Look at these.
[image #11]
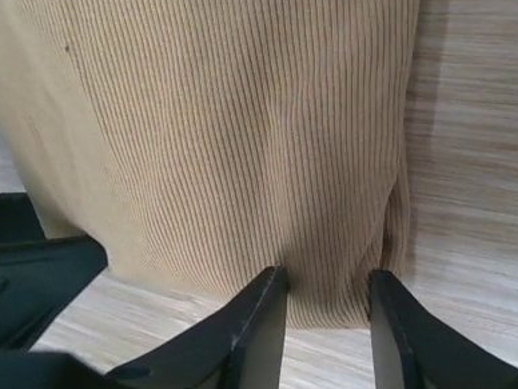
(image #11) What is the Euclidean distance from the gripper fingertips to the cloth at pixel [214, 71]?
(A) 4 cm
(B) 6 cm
B
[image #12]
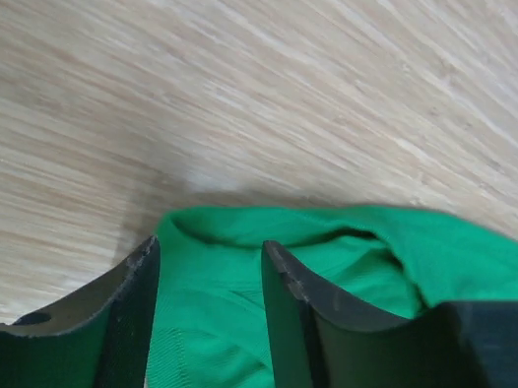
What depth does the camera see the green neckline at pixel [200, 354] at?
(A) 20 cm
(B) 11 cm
A
